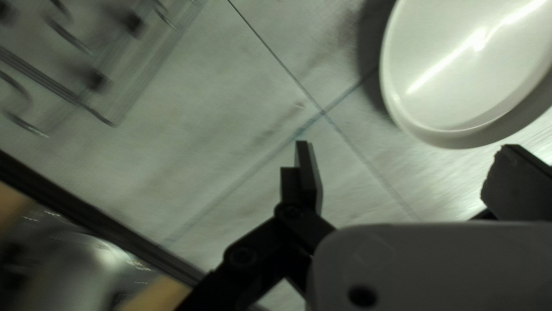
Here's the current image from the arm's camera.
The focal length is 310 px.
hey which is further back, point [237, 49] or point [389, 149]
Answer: point [389, 149]
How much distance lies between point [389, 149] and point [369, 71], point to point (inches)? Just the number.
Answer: 4.4
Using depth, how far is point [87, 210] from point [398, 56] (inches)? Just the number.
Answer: 16.6
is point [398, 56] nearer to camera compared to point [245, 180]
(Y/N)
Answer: Y.
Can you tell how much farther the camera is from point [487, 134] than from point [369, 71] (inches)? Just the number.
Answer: 2.2
